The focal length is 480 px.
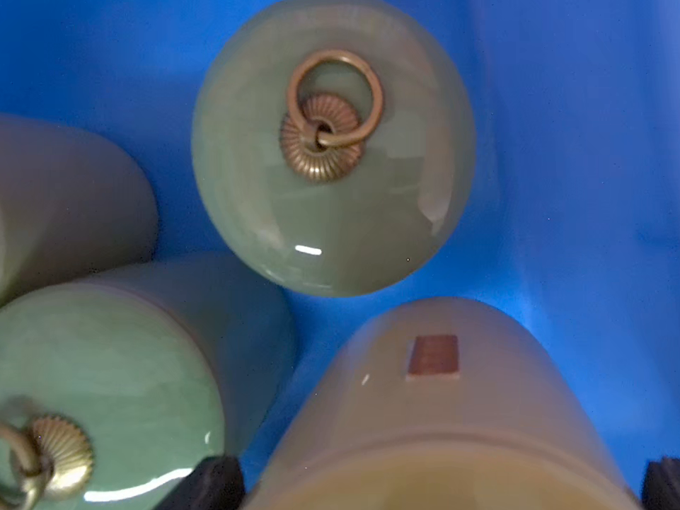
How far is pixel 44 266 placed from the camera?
0.190 metres

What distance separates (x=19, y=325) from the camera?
0.156m

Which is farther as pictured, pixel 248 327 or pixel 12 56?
pixel 12 56

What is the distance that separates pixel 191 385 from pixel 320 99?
8.8 centimetres

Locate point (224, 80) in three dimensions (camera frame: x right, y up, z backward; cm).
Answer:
(-2.8, 4.3, -13.2)

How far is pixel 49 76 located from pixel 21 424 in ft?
0.511

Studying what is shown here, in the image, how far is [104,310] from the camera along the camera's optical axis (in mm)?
156

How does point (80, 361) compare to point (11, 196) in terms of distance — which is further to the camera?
point (11, 196)

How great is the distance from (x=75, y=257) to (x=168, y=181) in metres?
0.052

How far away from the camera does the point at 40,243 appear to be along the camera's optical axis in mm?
189

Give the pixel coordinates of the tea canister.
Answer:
(441, 490)

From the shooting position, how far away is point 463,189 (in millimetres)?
138

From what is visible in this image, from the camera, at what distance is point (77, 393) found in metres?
0.153

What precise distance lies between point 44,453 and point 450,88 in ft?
0.473

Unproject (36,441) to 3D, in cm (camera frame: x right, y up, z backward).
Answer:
(-7.7, -4.5, -15.4)

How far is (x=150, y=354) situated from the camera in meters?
0.155

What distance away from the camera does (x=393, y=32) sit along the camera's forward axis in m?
0.127

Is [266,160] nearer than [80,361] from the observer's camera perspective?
Yes
